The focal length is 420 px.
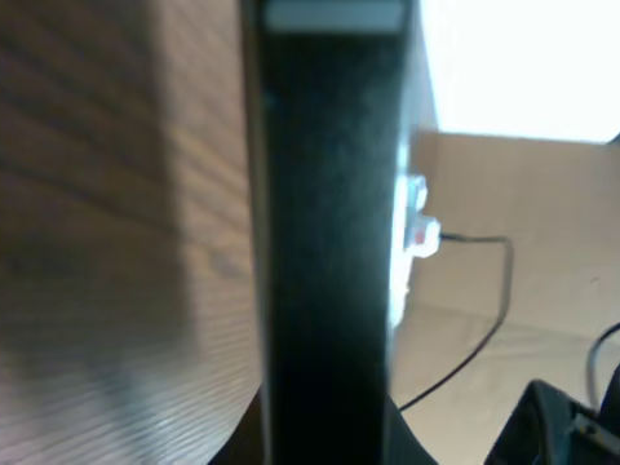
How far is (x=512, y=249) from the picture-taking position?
2.836 ft

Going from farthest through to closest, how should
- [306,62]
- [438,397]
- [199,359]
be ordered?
[438,397] → [199,359] → [306,62]

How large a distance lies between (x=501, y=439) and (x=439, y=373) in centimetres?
71.1

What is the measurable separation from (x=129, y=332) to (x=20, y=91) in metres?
0.078

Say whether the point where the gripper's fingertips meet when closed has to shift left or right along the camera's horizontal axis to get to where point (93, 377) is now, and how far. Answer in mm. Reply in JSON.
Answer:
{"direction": "left", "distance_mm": 70}

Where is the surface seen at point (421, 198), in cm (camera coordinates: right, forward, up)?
(15.7, 58.0, 4.8)

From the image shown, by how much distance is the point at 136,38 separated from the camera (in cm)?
12.5

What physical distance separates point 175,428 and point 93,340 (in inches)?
2.56

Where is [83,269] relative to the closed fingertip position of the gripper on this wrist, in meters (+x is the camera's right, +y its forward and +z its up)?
(-0.068, 0.026, 0.024)

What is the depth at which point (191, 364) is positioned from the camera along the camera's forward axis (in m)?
0.177

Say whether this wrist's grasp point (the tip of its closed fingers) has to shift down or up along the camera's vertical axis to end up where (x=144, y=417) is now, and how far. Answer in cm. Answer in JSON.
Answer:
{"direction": "down", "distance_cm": 3.3}

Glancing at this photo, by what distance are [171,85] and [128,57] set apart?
19mm

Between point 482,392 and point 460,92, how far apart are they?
607mm

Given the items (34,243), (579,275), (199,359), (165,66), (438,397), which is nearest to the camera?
(34,243)

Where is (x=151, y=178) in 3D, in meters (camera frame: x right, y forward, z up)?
(-0.051, 0.140, 0.017)

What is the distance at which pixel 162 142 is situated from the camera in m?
0.142

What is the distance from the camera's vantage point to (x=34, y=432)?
11.4cm

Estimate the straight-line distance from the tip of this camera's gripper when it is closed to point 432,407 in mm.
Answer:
906

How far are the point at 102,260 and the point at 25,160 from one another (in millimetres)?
36

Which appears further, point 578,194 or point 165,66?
point 578,194

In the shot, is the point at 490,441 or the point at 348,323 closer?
the point at 348,323

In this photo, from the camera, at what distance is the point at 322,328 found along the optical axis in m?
0.050

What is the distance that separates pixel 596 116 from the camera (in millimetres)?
735

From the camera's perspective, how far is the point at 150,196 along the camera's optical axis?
141mm

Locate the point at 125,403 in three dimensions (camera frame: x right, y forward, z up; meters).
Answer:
(-0.062, 0.144, -0.058)

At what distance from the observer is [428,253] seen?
1.824ft
